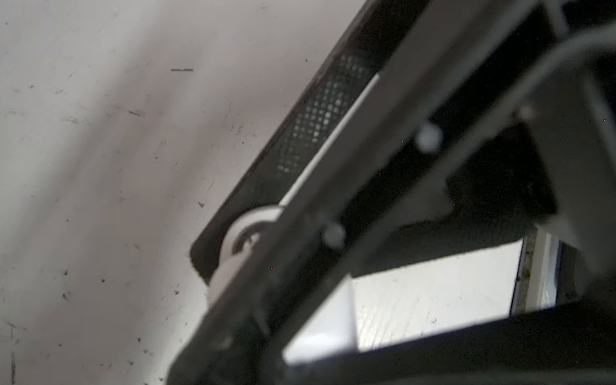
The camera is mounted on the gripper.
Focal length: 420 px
which one closer to camera, the surface at (294, 123) or the surface at (94, 287)?
Answer:
the surface at (294, 123)
What distance separates the surface at (78, 353) from the camera?
Answer:
0.174 m
Between the surface at (144, 20) and the surface at (74, 188), which is nearer the lens?
Answer:
the surface at (74, 188)
How far is the surface at (23, 320) from me, looking through this camera?
Answer:
0.172 m
